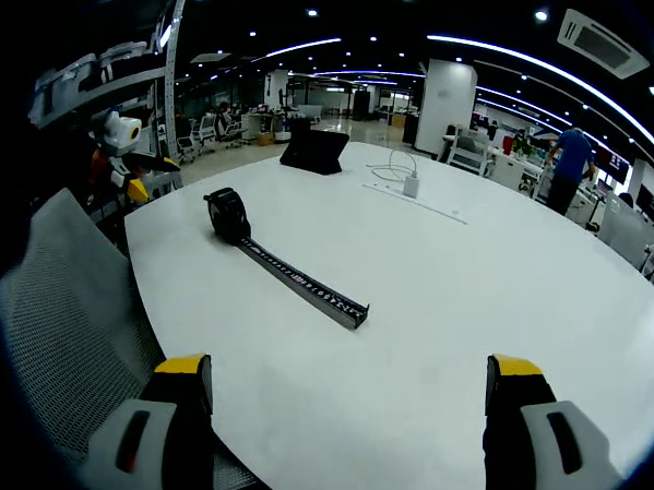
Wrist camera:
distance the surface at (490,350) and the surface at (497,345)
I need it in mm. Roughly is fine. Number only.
16
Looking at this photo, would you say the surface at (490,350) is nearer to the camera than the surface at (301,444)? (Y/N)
N.
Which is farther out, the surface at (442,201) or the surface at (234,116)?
surface at (234,116)
